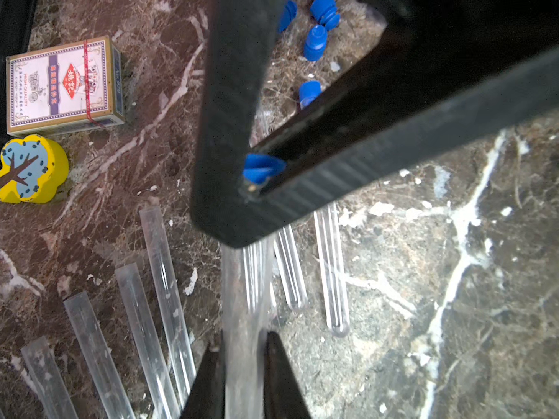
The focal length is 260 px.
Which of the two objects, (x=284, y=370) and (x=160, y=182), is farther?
(x=160, y=182)

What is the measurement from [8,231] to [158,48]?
0.187 meters

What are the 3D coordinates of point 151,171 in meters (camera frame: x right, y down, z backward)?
(-0.100, -0.028, -0.187)

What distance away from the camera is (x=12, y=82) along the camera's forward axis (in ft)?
0.548

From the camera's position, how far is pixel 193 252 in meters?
0.185

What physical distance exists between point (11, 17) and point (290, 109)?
0.782 feet

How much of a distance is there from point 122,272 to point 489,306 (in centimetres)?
24.8

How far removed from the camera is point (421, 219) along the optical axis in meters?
0.193

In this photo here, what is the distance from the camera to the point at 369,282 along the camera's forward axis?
0.189 m

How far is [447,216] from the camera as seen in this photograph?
19.4 centimetres

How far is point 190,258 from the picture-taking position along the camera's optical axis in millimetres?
185

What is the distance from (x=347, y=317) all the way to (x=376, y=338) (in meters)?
0.022

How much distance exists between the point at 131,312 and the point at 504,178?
26.9cm

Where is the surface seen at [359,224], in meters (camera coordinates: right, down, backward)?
(0.053, 0.009, -0.191)

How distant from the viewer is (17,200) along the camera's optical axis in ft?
0.569

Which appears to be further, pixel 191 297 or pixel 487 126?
pixel 191 297

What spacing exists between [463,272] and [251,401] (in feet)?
0.543

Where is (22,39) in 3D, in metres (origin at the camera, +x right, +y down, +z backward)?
(-0.219, -0.137, -0.183)

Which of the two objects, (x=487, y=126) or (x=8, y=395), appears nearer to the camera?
(x=487, y=126)

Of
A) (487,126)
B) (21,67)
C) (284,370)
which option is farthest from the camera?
(21,67)

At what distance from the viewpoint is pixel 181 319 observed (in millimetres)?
181

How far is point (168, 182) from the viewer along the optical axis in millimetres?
187

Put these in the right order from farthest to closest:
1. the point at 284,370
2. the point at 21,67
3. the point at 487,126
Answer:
1. the point at 21,67
2. the point at 284,370
3. the point at 487,126
